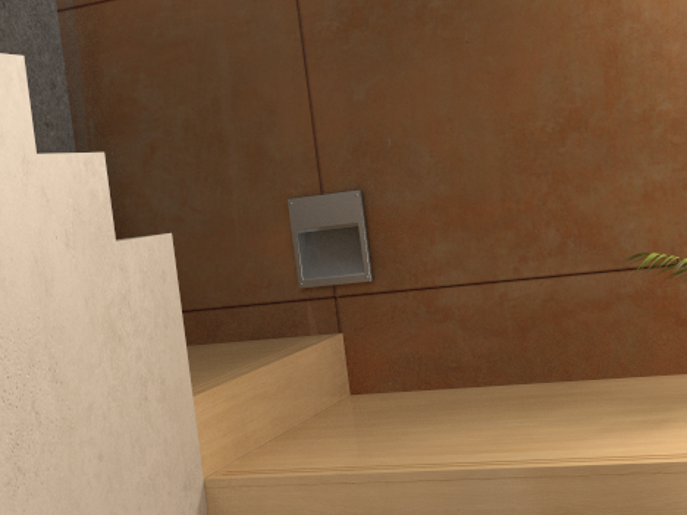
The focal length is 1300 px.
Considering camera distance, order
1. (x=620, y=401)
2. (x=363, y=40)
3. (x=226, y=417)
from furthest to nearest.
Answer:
(x=363, y=40)
(x=620, y=401)
(x=226, y=417)

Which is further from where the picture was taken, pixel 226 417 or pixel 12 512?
pixel 226 417

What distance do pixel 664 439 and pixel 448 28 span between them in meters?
1.37

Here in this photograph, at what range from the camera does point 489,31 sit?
3551 millimetres

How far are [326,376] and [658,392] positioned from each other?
2.90 feet

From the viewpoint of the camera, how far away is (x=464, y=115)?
3.59m

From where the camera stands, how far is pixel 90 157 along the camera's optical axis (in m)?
2.51

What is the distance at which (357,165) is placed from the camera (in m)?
3.71

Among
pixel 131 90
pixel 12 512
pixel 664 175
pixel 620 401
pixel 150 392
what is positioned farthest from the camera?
pixel 131 90

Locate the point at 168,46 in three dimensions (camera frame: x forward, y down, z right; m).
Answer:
(3.87, -0.64, -0.53)

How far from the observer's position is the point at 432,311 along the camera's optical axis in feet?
12.0

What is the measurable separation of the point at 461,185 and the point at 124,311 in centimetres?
133

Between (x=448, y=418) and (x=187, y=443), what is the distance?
2.42ft

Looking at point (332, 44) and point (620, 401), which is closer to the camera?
point (620, 401)

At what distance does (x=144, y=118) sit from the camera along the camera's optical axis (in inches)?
154

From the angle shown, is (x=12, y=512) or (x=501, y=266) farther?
(x=501, y=266)

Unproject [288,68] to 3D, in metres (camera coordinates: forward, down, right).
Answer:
(3.75, -0.55, -0.16)

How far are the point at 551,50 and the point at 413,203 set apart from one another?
56 centimetres

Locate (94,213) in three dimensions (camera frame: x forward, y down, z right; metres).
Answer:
(2.50, -0.09, -0.48)

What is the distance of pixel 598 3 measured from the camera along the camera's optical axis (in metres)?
3.45

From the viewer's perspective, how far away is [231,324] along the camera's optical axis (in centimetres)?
388

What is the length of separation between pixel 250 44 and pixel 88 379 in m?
1.62

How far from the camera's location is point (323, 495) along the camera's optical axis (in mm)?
2742
